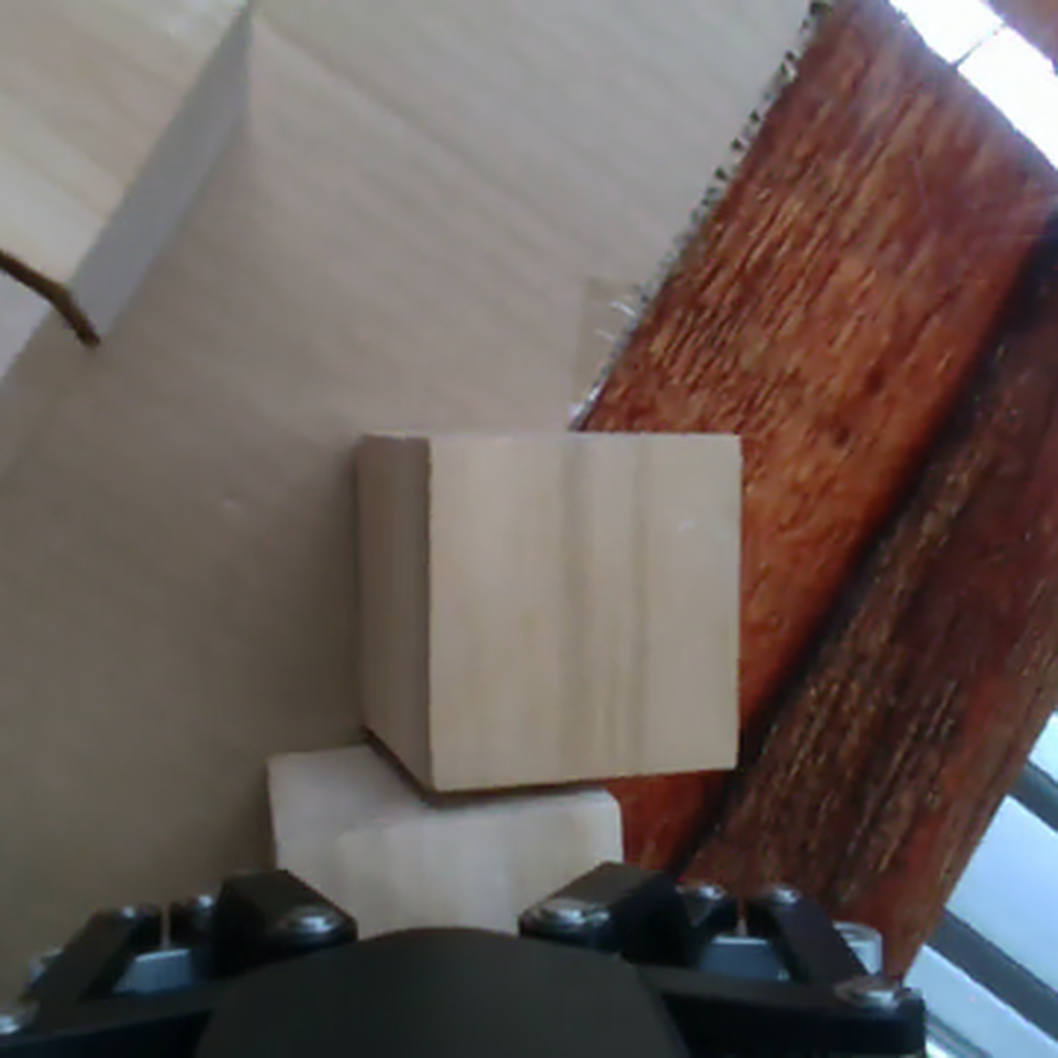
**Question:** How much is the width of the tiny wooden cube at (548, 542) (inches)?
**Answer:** Roughly 2.9 inches.

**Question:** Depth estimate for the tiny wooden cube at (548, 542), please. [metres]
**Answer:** Roughly 0.226 metres from the viewpoint.

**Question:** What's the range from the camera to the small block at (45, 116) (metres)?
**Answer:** 0.210 metres from the camera.

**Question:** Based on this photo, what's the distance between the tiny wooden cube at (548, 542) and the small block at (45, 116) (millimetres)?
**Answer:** Straight line: 106 millimetres.

